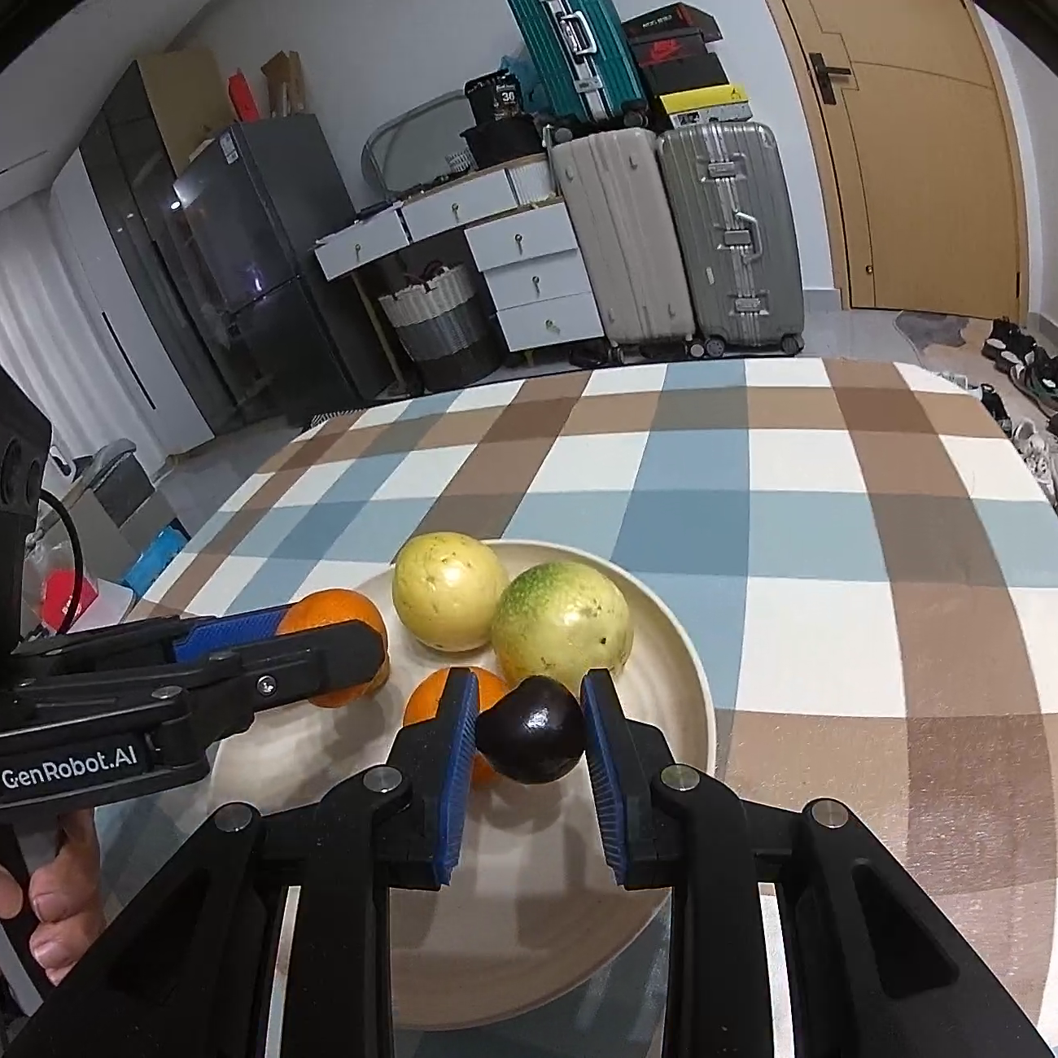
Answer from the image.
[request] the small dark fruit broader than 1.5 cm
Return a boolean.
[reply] true
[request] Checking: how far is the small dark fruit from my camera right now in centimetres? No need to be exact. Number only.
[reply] 11
